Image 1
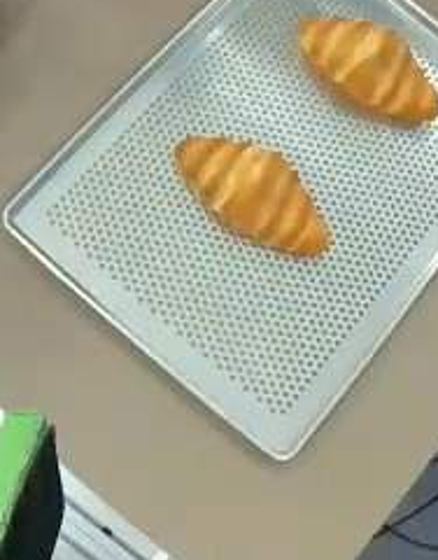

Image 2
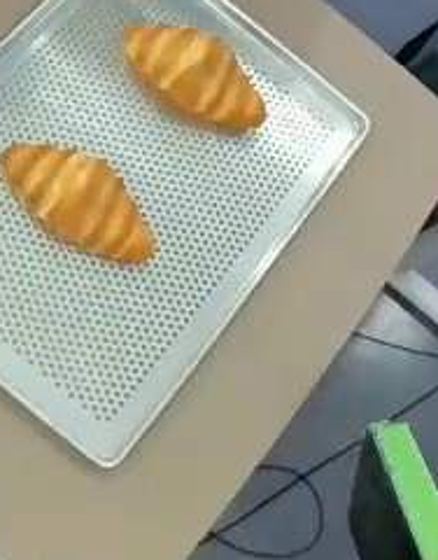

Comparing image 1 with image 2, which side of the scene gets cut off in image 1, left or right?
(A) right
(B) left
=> A
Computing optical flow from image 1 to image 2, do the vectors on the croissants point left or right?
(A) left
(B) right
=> A
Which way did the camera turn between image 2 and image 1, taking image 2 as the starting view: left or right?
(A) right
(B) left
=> B
